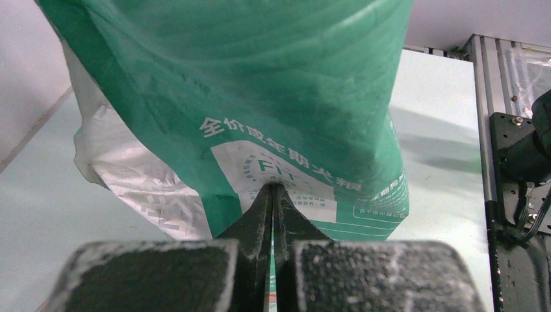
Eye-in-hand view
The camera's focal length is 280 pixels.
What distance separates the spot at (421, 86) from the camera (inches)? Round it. 20in.
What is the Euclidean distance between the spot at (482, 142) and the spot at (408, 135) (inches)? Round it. 5in.
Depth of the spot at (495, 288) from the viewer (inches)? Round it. 14in.
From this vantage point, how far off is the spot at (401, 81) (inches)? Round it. 20in.
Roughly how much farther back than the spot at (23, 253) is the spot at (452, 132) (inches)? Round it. 4in.
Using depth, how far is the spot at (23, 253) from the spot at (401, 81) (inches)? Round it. 25in.
